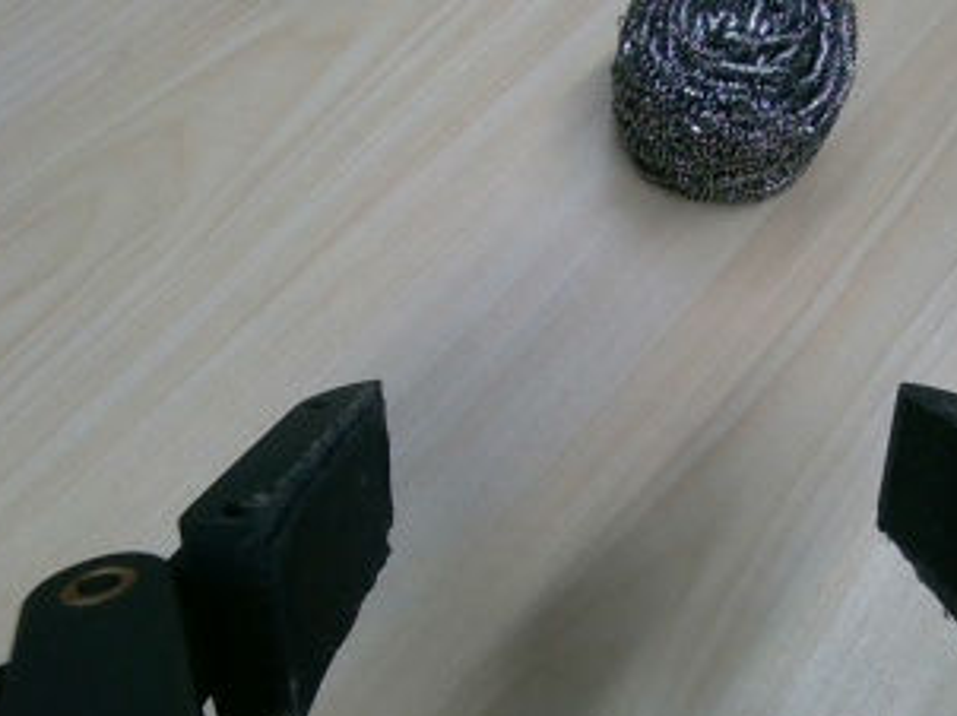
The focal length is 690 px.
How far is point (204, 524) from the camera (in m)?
0.064
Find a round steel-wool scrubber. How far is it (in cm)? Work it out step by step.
Pixel: (733, 87)
Endpoints: (613, 101), (844, 101)
Apparent size = 844 - 613 = 231 px
Real size ≈ 5.4 cm
Distance = focal length * real size / apparent size = 690 * 5.4 / 231 = 16.1 cm
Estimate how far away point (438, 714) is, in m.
0.145
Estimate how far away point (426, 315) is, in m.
0.174
